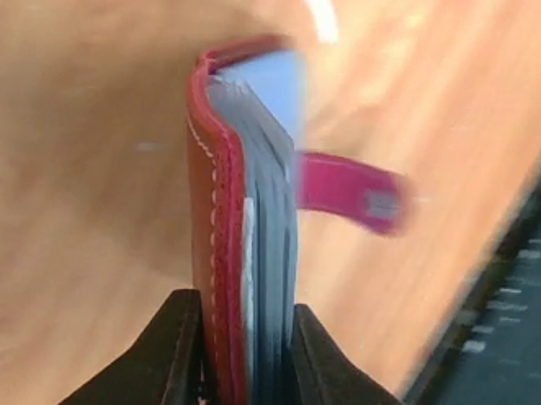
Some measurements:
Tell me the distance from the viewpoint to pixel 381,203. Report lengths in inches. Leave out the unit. 10.2
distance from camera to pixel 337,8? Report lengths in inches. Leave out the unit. 9.1
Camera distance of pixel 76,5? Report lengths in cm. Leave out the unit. 21.5
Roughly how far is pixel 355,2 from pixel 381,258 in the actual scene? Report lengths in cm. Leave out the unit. 9.5
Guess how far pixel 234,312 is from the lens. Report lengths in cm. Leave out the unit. 10.4
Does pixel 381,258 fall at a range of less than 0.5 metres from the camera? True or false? True
